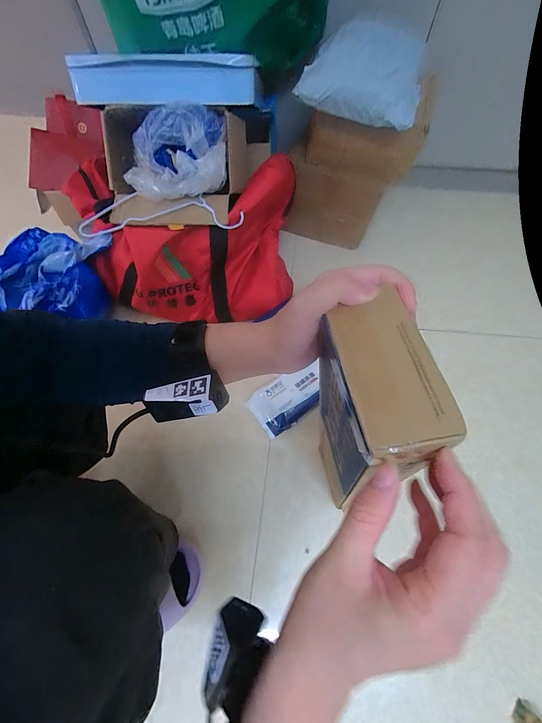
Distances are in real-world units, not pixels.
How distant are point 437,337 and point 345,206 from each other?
0.386m

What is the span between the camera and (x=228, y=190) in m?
0.568

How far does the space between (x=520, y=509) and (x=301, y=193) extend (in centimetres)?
83.3

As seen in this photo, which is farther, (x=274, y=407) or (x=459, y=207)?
(x=459, y=207)

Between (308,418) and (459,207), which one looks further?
(459,207)

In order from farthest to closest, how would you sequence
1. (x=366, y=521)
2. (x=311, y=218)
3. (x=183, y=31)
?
1. (x=311, y=218)
2. (x=183, y=31)
3. (x=366, y=521)

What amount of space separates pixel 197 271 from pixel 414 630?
65.7 centimetres

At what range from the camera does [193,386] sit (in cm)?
24.1

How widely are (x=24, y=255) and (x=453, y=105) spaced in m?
1.118

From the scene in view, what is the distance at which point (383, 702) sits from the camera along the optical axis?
0.435 meters

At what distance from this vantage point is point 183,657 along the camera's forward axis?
0.472 m

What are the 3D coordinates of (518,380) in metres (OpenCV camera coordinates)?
(0.558, 0.043, 0.661)

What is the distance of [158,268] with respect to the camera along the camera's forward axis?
24.16 inches

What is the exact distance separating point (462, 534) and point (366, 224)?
0.739 metres

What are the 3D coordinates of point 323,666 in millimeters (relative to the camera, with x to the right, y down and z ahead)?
(26, 155, 149)

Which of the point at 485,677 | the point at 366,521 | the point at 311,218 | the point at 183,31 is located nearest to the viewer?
the point at 366,521

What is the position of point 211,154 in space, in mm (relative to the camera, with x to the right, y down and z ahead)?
(-101, -353, 499)

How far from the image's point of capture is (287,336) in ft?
0.752

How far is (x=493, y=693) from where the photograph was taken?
43.1 centimetres

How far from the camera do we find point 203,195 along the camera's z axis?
55.3 centimetres

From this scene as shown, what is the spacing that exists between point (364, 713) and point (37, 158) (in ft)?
4.329

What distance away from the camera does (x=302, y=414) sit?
62.4 centimetres

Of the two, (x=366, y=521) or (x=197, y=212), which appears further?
(x=197, y=212)
